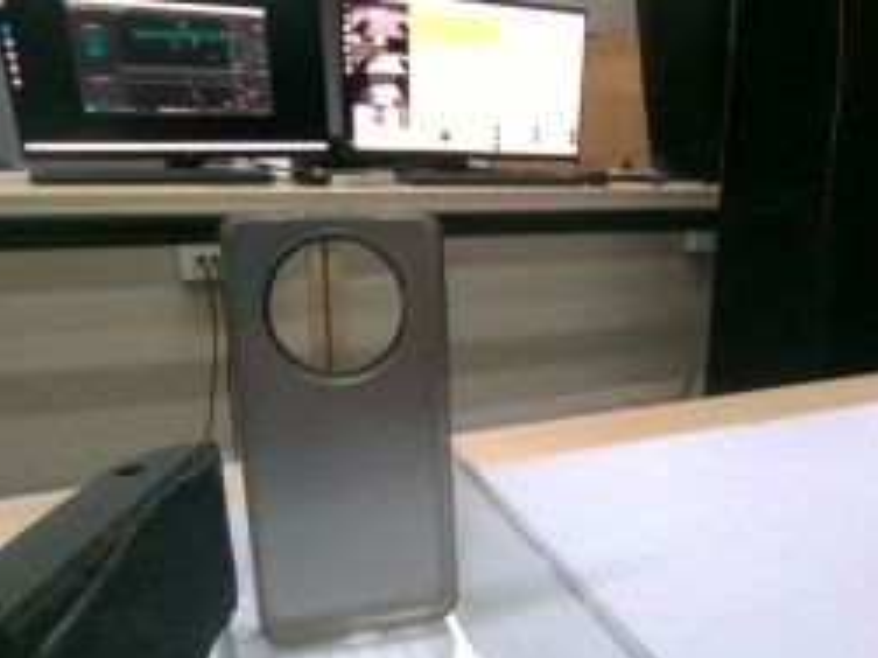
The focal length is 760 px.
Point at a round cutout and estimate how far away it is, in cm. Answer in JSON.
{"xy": [337, 306], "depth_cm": 151.6}
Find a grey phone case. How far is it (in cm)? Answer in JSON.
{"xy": [348, 446], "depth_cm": 29.1}
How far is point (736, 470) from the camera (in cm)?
47.9
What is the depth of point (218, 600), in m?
0.09
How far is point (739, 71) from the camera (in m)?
1.37
